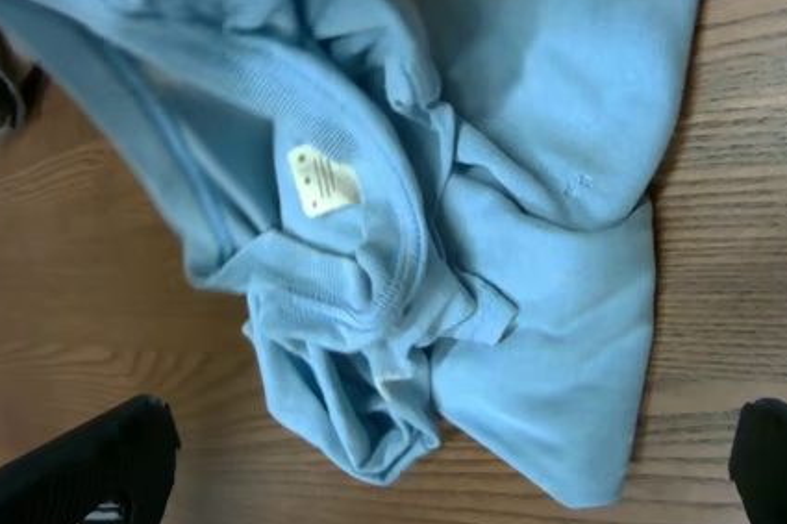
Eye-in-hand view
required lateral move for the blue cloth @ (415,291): Left
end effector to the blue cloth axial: 11.2 centimeters
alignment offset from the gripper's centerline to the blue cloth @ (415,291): 1.4 centimeters to the left / 4.5 centimeters down
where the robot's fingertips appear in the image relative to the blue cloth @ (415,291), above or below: Below
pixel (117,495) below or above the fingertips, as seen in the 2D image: Below
